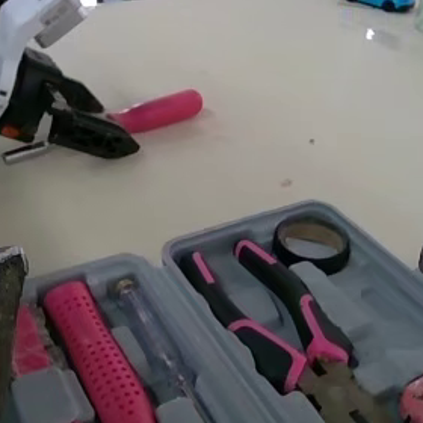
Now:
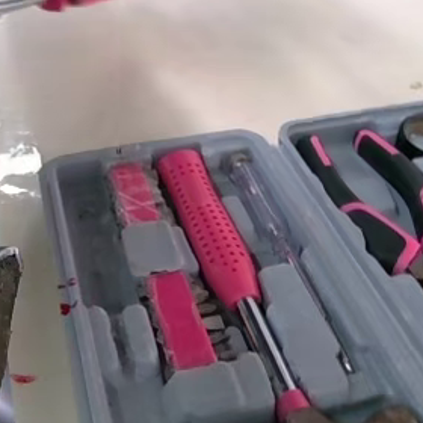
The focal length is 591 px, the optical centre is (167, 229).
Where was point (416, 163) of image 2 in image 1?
[293, 270]
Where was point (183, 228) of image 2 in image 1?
[75, 371]
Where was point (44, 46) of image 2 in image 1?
out of view
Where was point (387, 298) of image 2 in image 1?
[281, 421]
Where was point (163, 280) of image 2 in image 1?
out of view
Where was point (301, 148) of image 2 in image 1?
[184, 267]
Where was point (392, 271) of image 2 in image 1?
[282, 389]
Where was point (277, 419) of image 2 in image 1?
out of view
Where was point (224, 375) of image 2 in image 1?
out of view
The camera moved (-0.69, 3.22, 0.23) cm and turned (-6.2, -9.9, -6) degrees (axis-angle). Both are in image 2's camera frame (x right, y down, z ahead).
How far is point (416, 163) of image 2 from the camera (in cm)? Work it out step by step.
Same point in image 1: (293, 270)
Lens distortion: small
Without the rotation = (293, 270) rotated by (6.2, 9.9, 6) degrees = (402, 226)
Shift in y = 226 - 163 = 63 px
Pixels from centre = 226 - 229 = -3 px
Depth = (focal length * move down - pixels from centre * move ahead) / shift = (591 * 3.22 - (-3) * 0.23) / 63 = (1903.02 - (-0.69)) / 63 = 1903.71 / 63 = 30.2 cm
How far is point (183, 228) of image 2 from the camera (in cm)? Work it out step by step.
Same point in image 1: (75, 371)
Lens distortion: small
Without the rotation = (75, 371) rotated by (6.2, 9.9, 6) degrees = (168, 299)
Shift in y = 299 - 228 = 71 px
Pixels from centre = 299 - 229 = 70 px
Depth = (focal length * move down - pixels from centre * move ahead) / shift = (591 * 3.22 - 70 * 0.23) / 71 = (1903.02 - 16.1) / 71 = 1886.92 / 71 = 26.6 cm
